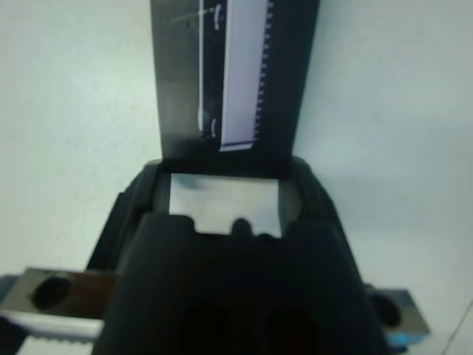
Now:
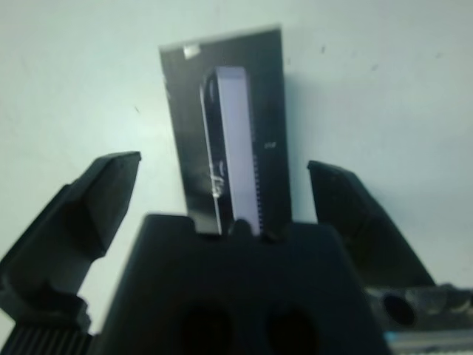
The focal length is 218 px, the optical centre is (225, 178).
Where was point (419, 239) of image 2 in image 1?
[402, 182]
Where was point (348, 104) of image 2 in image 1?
[354, 23]
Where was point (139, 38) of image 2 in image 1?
out of view
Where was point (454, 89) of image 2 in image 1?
[454, 30]
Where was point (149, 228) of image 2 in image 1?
on the gripper
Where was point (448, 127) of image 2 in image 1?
[445, 67]
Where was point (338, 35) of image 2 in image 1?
out of view
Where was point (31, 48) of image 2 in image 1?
out of view
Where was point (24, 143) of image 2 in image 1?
out of view
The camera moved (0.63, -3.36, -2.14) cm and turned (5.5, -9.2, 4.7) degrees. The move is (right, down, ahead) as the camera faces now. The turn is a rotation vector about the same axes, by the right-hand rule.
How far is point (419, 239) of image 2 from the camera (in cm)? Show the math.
Match in image 1: (402, 182)
Lens distortion: small
Corrected for the turn = (402, 182) rotated by (-5.5, 9.2, -4.7) degrees = (471, 187)
Parallax in x = 471 − 419 = 52 px
Pixels from centre = 471 − 225 = 246 px
Depth = (focal length × move right − pixels from centre × move ahead) / parallax = (218 × 0.63 − 246 × (-2.14)) / 52 = (137.34 − (-526.44)) / 52 = 663.78 / 52 = 12.8 cm
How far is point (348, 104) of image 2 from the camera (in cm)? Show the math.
Match in image 1: (354, 23)
Lens distortion: small
Corrected for the turn = (354, 23) rotated by (-5.5, 9.2, -4.7) degrees = (382, 26)
Parallax in y = 26 − 104 = -78 px
Pixels from centre = 26 − 178 = -152 px
Depth = (focal length × move down − pixels from centre × move ahead) / parallax = (218 × (-3.36) − (-152) × (-2.14)) / (-78) = (-732.48 − 325.28) / (-78) = -1057.76 / (-78) = 13.6 cm
